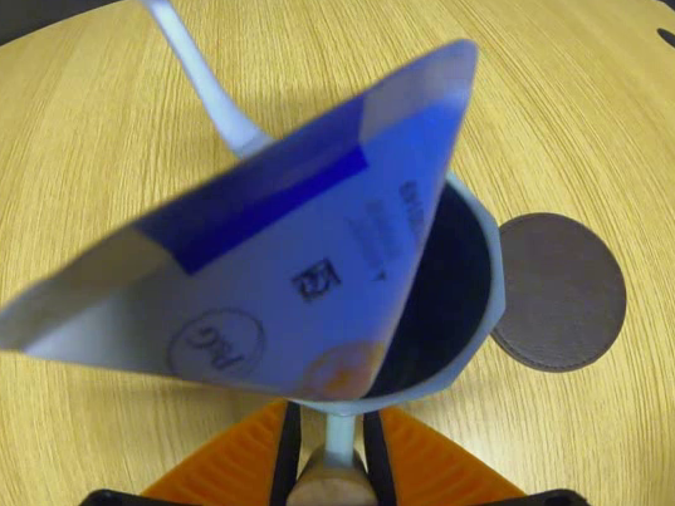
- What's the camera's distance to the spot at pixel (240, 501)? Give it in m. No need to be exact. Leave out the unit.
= 0.08
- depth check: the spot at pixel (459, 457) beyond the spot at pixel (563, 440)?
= no
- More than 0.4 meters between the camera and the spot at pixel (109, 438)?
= no
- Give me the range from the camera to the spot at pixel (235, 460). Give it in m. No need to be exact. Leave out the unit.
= 0.10
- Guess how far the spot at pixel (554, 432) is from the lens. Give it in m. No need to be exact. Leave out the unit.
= 0.17
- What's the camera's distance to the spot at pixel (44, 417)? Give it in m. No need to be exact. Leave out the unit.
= 0.17
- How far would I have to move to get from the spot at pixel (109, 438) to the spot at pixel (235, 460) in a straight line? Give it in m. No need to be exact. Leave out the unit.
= 0.12
